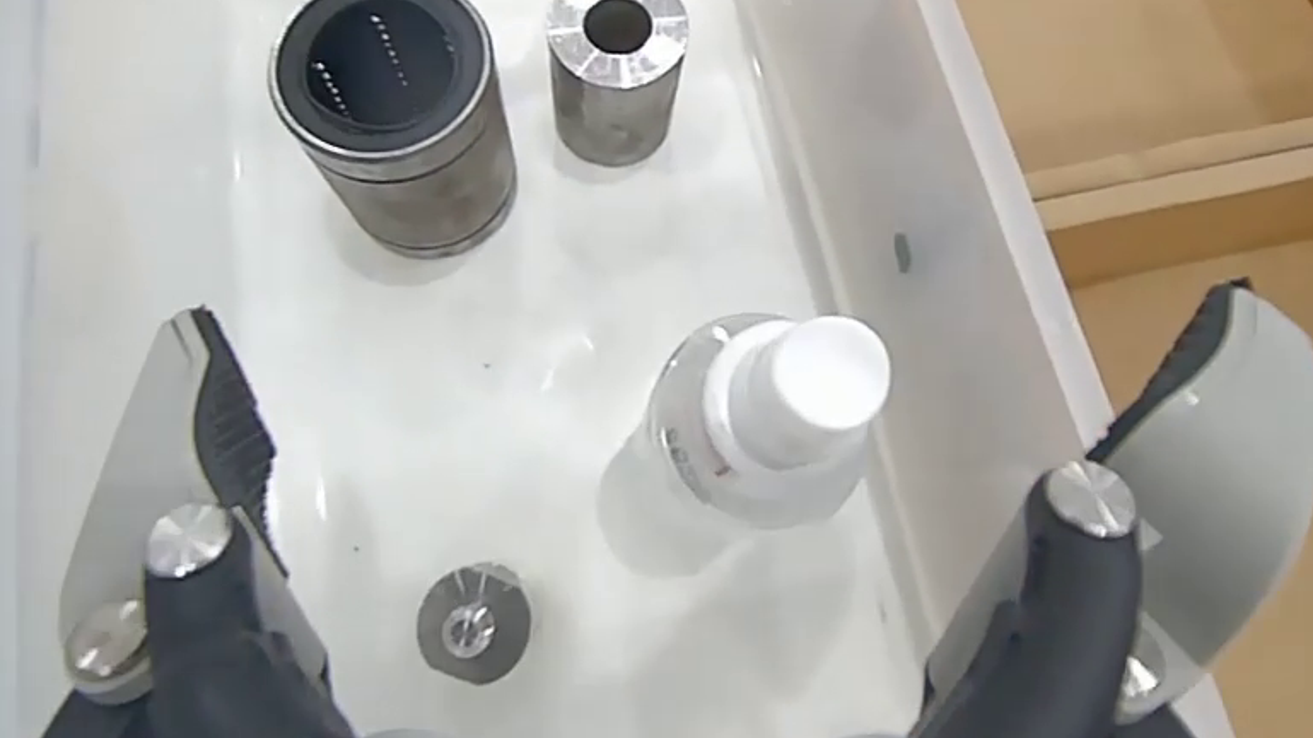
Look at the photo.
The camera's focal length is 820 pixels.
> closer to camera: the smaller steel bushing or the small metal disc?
small metal disc
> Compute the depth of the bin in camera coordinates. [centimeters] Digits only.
15
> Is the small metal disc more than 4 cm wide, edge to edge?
nope
